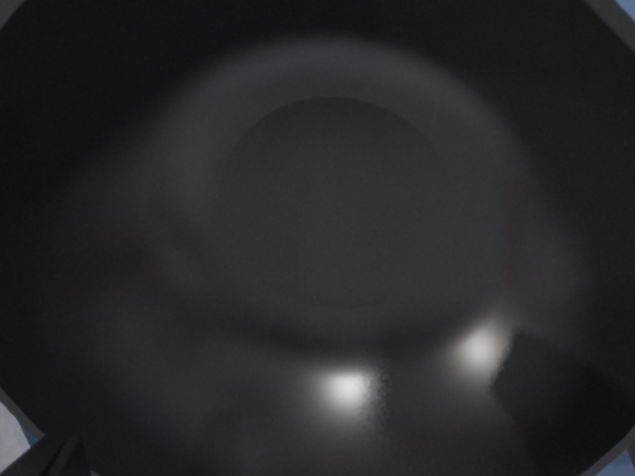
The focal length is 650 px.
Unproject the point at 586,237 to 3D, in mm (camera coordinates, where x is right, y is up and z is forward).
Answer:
(66, 0, 154)

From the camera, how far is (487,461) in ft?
0.570

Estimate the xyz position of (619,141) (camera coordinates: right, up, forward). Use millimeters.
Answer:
(62, 20, 131)

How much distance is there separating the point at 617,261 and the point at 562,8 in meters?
0.065

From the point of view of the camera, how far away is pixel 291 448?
19.2 cm

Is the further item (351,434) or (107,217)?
(351,434)

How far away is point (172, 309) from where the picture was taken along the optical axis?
0.622 ft

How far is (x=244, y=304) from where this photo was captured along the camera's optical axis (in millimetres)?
197

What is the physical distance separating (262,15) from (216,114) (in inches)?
1.25

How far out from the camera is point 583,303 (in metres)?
0.160

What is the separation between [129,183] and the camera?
0.562 feet

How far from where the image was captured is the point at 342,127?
16.8 cm

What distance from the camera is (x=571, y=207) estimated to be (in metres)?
0.155

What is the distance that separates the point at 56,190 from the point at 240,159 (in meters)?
0.045

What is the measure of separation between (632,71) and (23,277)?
0.455 feet
